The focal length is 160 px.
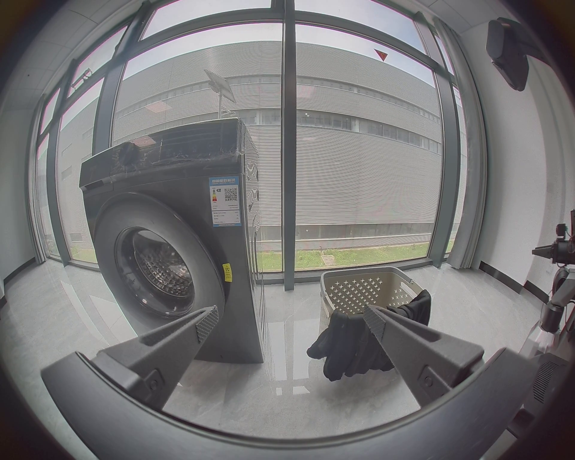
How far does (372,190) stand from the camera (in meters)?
1.015

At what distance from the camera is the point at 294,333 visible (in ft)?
2.243

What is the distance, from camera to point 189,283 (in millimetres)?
435

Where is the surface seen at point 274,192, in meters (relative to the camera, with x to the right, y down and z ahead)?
(-0.079, -0.233, 0.948)

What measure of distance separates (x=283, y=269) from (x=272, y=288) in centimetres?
15.8

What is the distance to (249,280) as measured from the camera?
0.383m

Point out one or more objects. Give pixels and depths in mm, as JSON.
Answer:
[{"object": "basket", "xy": [365, 288], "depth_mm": 632}]

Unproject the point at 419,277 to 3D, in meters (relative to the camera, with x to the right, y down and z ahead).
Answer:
(1.118, 0.402, 1.036)

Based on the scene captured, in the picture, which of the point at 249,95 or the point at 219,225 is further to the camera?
the point at 249,95

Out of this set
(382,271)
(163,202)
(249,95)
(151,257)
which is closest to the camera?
(163,202)

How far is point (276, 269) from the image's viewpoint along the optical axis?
110.4cm

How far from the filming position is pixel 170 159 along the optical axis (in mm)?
269

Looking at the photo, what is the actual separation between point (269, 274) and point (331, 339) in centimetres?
76.6

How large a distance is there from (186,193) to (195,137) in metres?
0.122

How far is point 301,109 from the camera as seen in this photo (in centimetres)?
81.7

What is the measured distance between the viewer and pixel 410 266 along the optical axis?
1.172m

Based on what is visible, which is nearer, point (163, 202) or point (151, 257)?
point (163, 202)

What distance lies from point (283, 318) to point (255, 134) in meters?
1.079
